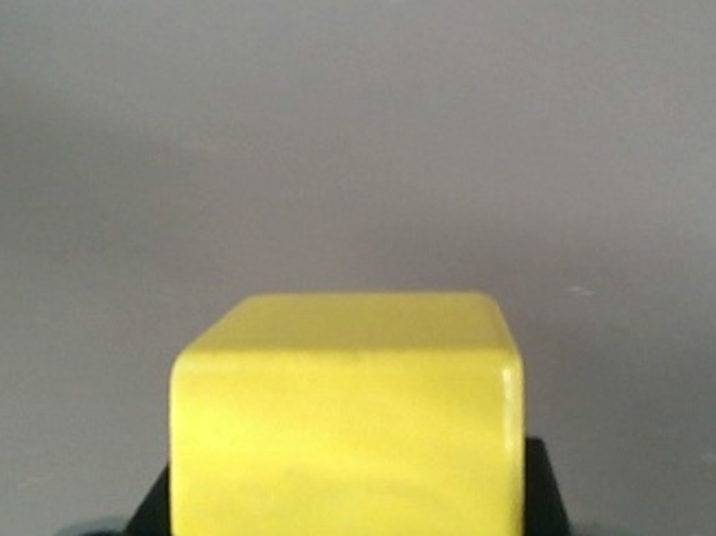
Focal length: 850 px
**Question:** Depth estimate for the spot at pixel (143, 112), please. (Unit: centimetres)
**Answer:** About 34.1 cm from the camera.

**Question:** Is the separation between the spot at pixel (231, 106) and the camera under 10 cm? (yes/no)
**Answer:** no

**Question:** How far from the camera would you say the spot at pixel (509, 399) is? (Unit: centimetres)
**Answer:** It's about 12.1 cm away.

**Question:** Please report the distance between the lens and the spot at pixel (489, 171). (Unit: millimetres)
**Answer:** Around 328 mm.

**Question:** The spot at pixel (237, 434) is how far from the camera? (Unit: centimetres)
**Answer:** It's 12.5 cm away.

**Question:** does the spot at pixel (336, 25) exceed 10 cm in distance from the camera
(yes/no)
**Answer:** yes

